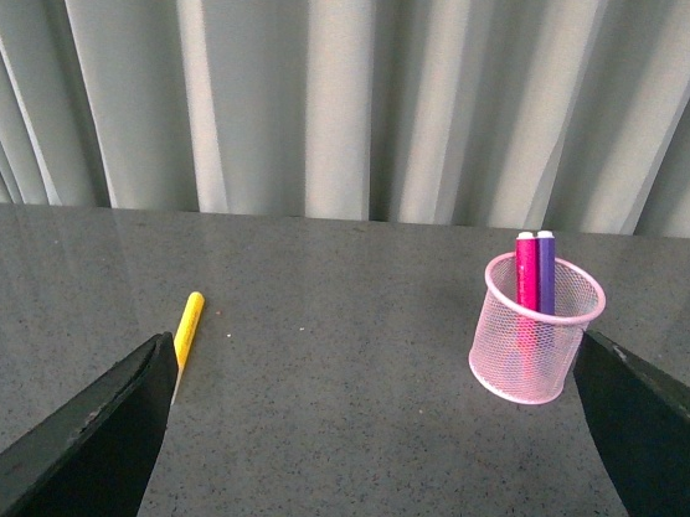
Prompt: Which way, and how far, should the hand shift sideways to be centered on the yellow marker? Reply in plain English.
Response: Around 137 millimeters to the left.

Prompt: In this picture, how far from the camera is the yellow marker? Reply in plain English.
Response: Estimated at 471 millimeters.

